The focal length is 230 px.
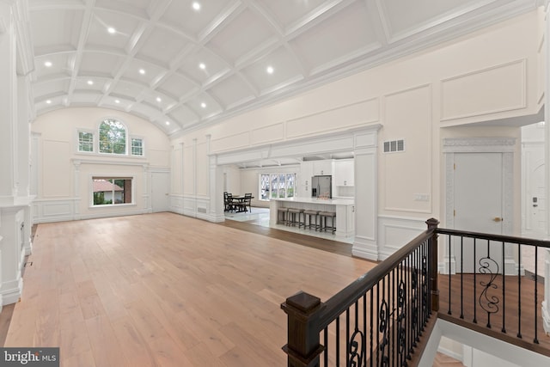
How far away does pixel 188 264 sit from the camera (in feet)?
14.1

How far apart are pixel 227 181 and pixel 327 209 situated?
30.6 feet

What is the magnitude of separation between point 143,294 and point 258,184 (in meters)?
11.9

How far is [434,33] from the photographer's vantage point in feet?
12.3

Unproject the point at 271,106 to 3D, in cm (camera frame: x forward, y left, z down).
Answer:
(671, 9, -224)

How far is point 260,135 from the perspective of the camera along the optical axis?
7074mm

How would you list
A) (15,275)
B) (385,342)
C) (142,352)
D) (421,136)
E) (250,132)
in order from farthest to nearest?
1. (250,132)
2. (421,136)
3. (15,275)
4. (142,352)
5. (385,342)

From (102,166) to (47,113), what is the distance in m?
2.59

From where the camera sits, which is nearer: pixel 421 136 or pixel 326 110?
pixel 421 136

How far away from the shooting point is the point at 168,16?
5.07 meters

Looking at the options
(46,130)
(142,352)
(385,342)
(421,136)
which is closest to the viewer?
(385,342)

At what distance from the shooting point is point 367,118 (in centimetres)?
469

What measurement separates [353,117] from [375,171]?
124cm

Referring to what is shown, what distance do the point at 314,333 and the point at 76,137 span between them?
12.2m

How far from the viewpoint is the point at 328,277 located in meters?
3.74

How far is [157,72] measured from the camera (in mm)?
7367

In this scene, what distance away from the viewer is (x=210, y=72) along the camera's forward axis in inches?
272

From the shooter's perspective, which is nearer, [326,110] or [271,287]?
[271,287]

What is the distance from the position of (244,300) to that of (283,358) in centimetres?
110

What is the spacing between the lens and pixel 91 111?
9906 mm

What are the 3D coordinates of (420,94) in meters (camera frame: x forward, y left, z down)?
(4.00, -2.51, -1.54)

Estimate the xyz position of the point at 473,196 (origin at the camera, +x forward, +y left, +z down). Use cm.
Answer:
(384, -330, 21)

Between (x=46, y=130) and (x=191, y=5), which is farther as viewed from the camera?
(x=46, y=130)
